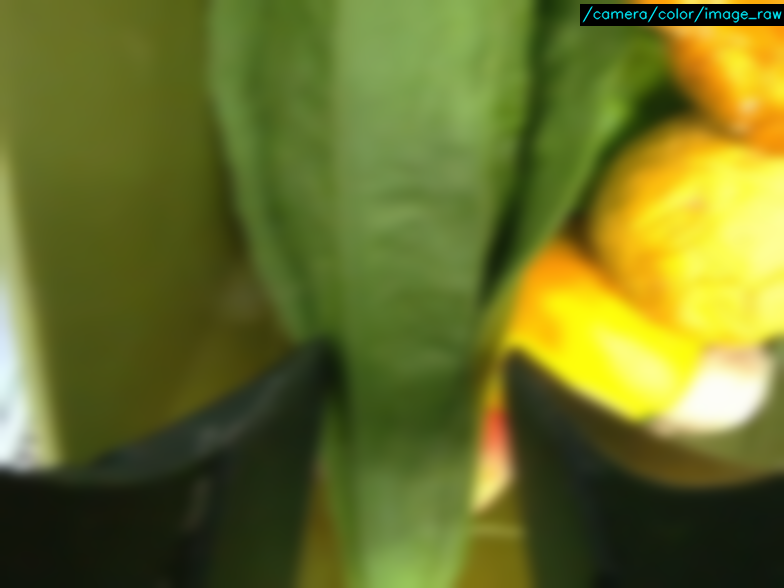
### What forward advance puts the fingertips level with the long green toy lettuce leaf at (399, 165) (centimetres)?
0.8

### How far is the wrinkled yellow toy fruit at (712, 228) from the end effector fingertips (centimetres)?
7.8

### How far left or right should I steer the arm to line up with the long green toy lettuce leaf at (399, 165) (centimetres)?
0.2 to the left

